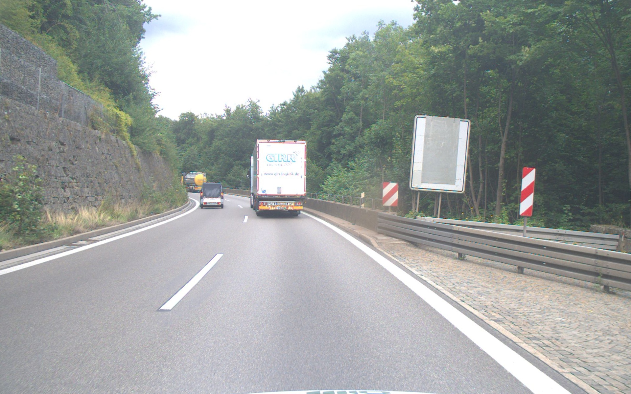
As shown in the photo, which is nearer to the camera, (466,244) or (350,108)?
(466,244)

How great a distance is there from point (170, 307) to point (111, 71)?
30388mm

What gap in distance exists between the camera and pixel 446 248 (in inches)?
537

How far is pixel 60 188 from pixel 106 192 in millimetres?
4859

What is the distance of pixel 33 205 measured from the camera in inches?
546

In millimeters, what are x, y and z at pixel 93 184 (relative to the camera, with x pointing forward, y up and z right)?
(20853, 364, -8930)

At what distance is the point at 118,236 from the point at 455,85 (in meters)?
16.5

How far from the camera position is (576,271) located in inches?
404

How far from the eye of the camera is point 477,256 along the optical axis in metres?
12.5

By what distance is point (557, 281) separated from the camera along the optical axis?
1066 centimetres

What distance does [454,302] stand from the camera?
7503mm

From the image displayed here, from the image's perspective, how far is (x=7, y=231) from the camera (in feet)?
42.6

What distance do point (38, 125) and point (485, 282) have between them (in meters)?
14.4

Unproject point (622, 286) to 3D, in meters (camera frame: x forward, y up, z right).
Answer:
(9.38, -1.57, 5.34)

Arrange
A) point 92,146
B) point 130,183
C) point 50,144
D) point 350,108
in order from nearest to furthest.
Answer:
point 50,144 < point 92,146 < point 130,183 < point 350,108

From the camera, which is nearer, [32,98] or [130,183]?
[32,98]

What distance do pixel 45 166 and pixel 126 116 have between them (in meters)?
13.8

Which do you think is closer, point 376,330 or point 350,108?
point 376,330

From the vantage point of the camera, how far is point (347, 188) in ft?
144

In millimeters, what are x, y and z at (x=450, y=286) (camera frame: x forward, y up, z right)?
(8952, -1485, 2187)

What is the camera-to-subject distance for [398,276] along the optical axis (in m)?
9.71

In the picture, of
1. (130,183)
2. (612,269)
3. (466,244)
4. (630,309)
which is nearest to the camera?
(630,309)

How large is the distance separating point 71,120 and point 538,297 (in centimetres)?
1981
